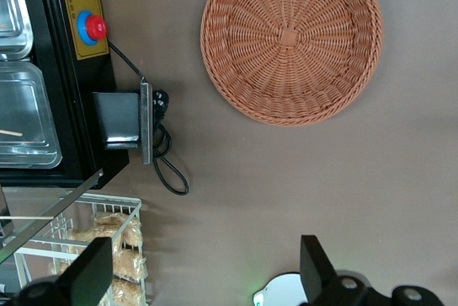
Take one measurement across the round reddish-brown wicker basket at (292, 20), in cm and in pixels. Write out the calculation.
Physical span ≈ 28.9 cm
Edges: (201, 33), (381, 33)
Apparent span = 381 - 201 = 180 px
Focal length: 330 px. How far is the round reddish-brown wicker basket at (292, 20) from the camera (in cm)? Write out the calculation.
Distance from the camera = focal length × physical span / apparent span = 330 × 28.9 / 180 = 53.0 cm
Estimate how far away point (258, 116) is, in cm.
57.5
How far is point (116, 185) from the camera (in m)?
0.717
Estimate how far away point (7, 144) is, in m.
0.594
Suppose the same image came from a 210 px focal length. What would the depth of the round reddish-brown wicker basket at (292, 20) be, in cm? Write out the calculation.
Distance from the camera = focal length × physical span / apparent span = 210 × 28.9 / 180 = 33.7 cm
